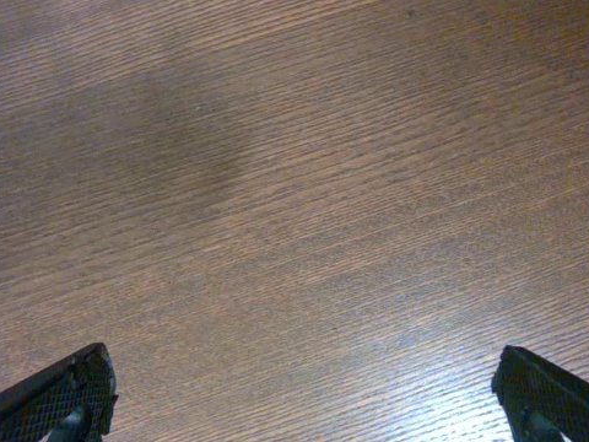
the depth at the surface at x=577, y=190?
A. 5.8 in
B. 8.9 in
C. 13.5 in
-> B.
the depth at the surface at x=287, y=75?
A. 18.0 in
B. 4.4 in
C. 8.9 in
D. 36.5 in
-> C.
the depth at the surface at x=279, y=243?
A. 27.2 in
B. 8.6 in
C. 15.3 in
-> B.
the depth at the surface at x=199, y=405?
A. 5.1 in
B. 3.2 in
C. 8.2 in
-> C.
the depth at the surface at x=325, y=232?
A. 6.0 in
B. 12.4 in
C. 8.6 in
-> C.
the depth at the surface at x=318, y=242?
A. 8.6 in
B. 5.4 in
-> A.
